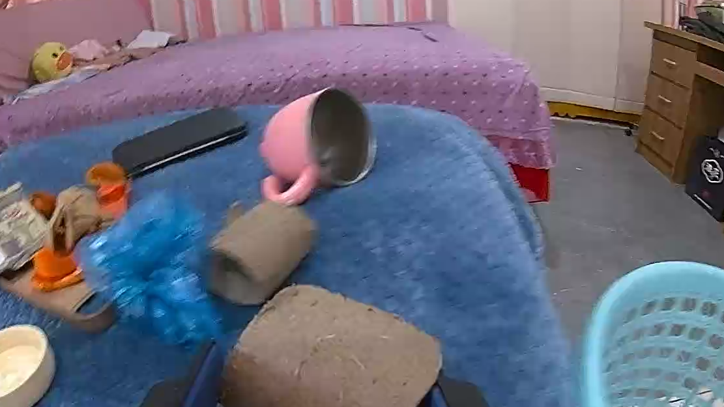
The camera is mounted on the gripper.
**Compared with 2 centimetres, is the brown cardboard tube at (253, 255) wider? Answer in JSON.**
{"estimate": true}

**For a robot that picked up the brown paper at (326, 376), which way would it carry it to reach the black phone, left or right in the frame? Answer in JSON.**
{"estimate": "left"}

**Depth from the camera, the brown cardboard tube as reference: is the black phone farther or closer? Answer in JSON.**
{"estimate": "farther"}

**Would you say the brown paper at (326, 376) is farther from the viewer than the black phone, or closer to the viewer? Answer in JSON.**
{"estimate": "closer"}

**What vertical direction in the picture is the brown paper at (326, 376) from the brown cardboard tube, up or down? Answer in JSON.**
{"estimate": "down"}

